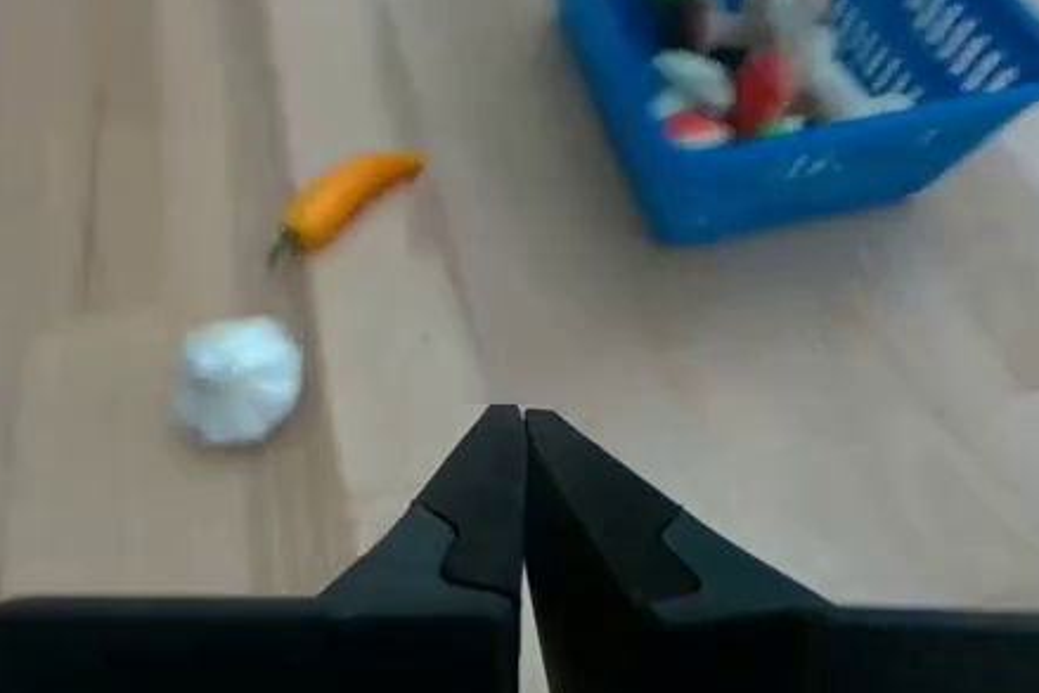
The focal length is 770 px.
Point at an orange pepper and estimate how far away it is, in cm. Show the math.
Location: (327, 204)
Opposite edges: (275, 248), (396, 154)
Size in the image = sqrt((396 - 275)**2 + (248 - 154)**2) = 153 px
Real size ~ 5.1 cm
Depth = focal length * real size / size in the image = 770 * 5.1 / 153 = 25.7 cm
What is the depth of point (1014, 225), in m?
0.238
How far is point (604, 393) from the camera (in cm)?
22.0
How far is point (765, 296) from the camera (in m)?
0.232
